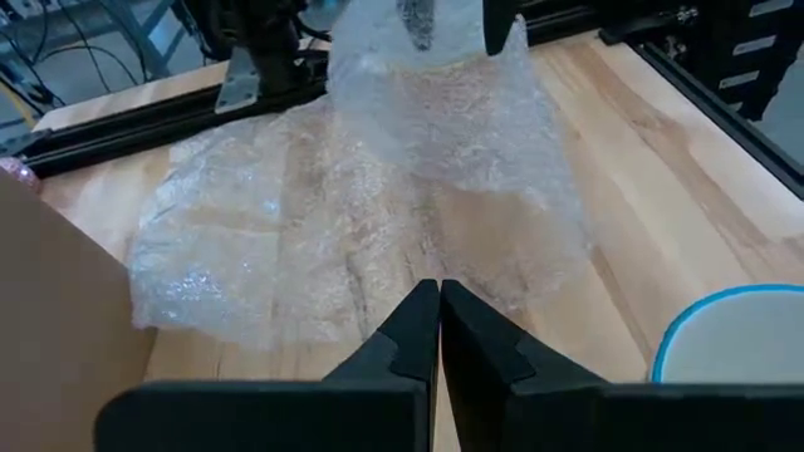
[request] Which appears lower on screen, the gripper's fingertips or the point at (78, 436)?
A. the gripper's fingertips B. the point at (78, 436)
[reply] B
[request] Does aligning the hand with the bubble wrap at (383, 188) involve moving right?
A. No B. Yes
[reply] A
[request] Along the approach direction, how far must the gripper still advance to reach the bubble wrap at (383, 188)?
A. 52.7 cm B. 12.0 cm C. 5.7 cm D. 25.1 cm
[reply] D
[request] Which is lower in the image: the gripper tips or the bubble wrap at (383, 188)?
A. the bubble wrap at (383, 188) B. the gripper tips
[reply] B
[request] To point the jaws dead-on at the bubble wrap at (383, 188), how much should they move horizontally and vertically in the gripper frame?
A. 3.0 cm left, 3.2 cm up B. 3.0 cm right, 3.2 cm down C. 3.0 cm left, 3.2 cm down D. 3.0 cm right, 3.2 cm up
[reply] C
